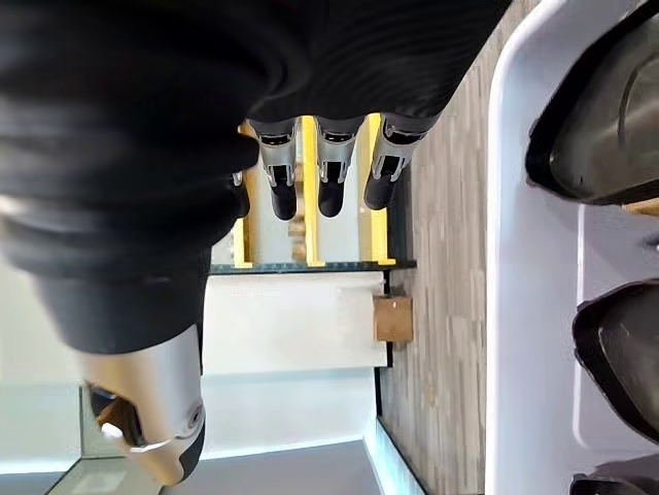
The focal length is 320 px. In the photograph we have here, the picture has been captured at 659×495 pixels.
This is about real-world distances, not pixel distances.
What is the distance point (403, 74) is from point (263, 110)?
0.123 feet

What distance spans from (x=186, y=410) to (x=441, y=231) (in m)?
1.141

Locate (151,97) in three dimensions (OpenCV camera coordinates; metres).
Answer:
(-0.022, -0.023, 0.044)

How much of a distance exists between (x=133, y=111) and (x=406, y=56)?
56 mm

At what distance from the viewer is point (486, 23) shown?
0.222 feet

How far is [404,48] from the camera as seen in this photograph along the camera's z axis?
0.068 metres

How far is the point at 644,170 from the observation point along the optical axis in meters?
0.184

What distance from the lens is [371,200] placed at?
0.588 feet

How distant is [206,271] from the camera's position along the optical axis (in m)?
0.071

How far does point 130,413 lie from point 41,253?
38mm

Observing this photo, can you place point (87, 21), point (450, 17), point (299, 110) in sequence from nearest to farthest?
point (87, 21), point (450, 17), point (299, 110)

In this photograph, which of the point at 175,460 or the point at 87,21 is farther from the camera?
the point at 175,460

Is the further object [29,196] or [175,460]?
[175,460]

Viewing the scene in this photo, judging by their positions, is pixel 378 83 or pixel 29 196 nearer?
pixel 29 196

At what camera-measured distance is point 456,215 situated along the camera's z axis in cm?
104.0

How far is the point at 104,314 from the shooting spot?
2.22 inches

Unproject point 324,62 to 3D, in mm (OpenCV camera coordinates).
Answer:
(2, -41, 66)

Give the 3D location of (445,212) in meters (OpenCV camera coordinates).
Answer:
(0.439, -0.169, 1.086)

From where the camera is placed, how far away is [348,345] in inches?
61.29

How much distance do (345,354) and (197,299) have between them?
1.567 metres

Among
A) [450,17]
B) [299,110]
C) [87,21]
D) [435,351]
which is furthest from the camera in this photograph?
[435,351]

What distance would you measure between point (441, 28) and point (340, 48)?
0.068ft

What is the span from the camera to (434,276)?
46.02 inches
